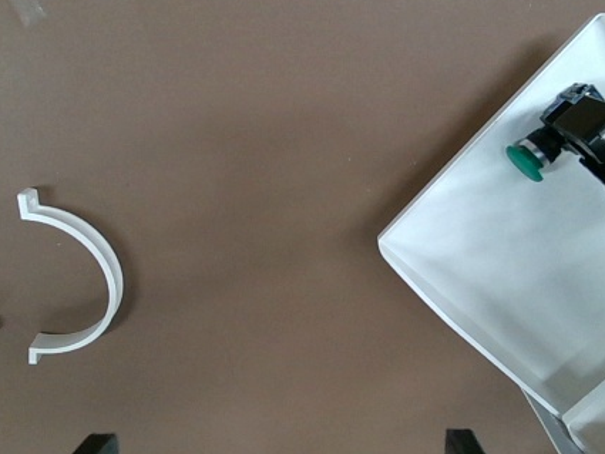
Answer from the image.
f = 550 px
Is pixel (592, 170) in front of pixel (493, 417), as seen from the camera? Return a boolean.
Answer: true
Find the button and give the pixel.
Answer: (525, 160)
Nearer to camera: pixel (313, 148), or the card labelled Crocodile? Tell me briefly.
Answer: I don't see any card labelled Crocodile in this image.
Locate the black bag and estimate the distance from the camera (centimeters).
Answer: This image doesn't seem to have a black bag in it.
